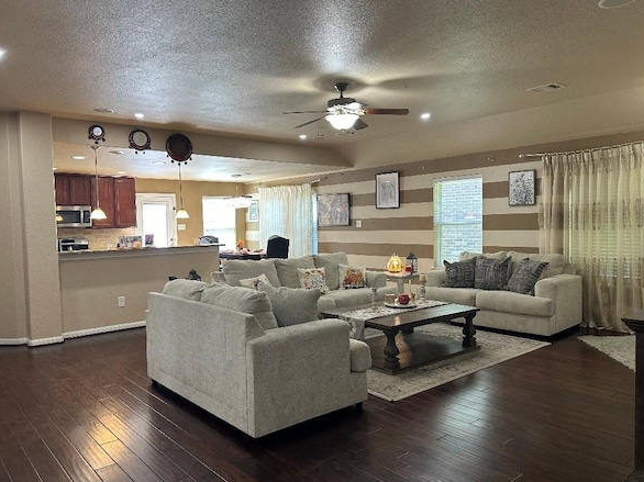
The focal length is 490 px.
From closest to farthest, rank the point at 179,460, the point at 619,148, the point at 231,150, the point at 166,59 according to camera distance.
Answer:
the point at 179,460
the point at 166,59
the point at 619,148
the point at 231,150

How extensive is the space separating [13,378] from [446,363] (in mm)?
3996

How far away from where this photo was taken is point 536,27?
349 centimetres

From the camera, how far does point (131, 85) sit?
467 cm

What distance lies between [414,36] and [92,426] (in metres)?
3.59

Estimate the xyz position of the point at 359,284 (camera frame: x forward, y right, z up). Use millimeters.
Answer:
(6408, 500, -580)

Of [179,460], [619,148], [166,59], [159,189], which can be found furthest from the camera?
[159,189]

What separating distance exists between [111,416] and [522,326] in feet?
14.3

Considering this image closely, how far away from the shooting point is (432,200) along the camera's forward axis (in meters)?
7.82

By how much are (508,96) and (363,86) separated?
1802mm

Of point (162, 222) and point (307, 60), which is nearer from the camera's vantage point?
point (307, 60)

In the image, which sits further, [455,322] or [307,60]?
[455,322]

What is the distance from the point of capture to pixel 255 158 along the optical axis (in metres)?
7.91

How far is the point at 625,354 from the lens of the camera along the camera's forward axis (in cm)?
476

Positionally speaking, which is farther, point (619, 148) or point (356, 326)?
point (619, 148)

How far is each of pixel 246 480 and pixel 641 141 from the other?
554 cm

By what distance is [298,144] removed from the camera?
8.49 meters

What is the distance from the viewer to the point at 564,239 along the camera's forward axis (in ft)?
20.2

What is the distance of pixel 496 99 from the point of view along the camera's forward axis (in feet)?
18.6

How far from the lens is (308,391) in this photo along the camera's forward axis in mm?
3160

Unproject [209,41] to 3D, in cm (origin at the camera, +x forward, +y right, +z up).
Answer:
(358, -83, 147)

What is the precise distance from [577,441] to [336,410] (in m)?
1.50

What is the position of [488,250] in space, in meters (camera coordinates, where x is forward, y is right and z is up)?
(7.07, 2.42, -0.14)
